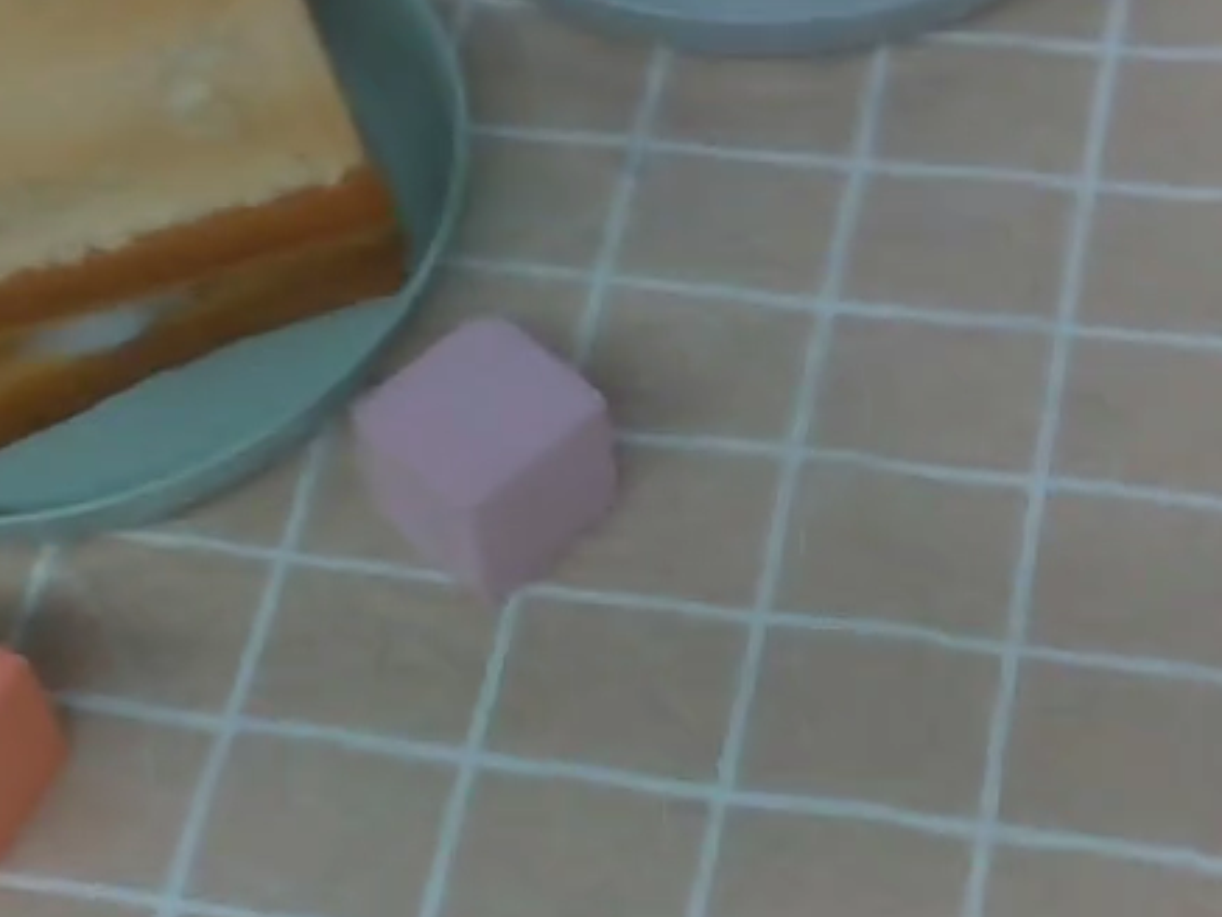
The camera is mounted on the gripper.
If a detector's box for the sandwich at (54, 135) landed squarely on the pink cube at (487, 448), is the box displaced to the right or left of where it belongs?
right

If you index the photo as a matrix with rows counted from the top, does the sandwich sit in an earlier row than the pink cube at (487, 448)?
yes

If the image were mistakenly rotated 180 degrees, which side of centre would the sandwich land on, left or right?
right

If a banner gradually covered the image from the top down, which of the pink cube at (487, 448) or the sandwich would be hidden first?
the sandwich

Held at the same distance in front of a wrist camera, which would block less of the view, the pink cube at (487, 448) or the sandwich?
the pink cube

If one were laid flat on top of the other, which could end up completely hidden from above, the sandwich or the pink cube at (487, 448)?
the pink cube

